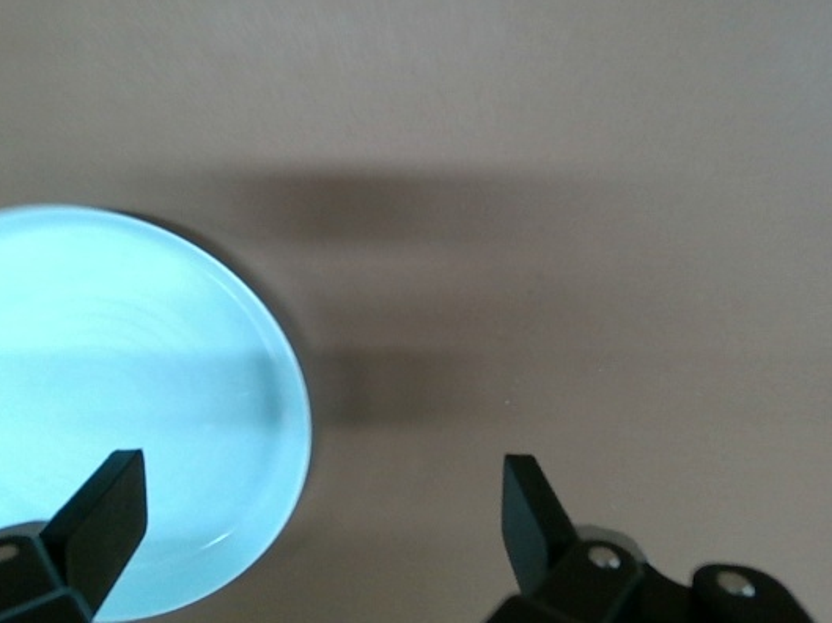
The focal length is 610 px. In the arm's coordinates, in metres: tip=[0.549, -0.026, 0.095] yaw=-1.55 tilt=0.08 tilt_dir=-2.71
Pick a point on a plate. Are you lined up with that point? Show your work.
Plate: pixel (43, 339)
Spot straight below the gripper: (335, 345)
Offset right in the image ≈ -0.121 m
Offset up in the image ≈ 0.006 m
Image right, in the arm's axes = (cos(yaw), sin(yaw)) = (cos(-1.55), sin(-1.55)) = (0.021, -1.000)
Image up, in the arm's axes = (-sin(yaw), cos(yaw)) = (1.000, 0.021)
Move = offset right × image right + offset up × image up = -0.121 × (0.021, -1.000) + 0.006 × (1.000, 0.021) = (0.003, 0.121) m
Goal = tip + move = (0.549, -0.026) + (0.003, 0.121) = (0.552, 0.095) m
Distance to move = √(0.003² + 0.121²) = 0.121 m
Lined up (within 0.02 m)? 0.121 ≥ 0.02, so no
